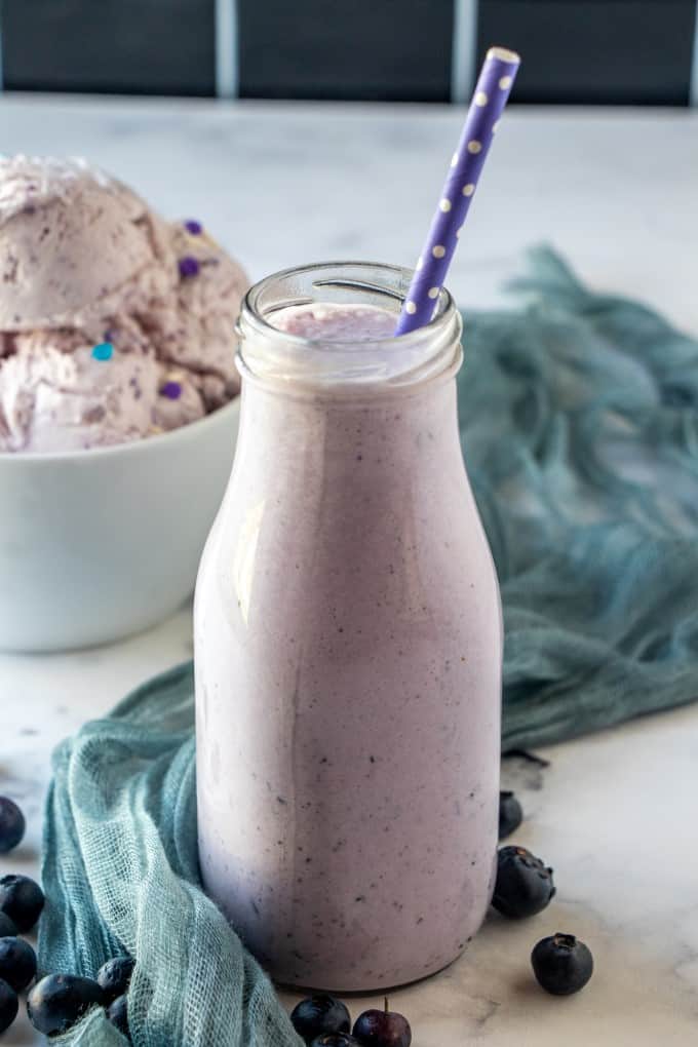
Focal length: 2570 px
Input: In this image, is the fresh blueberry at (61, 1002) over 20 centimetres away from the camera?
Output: Yes.
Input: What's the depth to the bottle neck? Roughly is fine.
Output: About 51 centimetres.
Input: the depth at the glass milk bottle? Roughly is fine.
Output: About 52 centimetres.
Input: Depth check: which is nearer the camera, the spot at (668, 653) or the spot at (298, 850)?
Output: The spot at (298, 850).
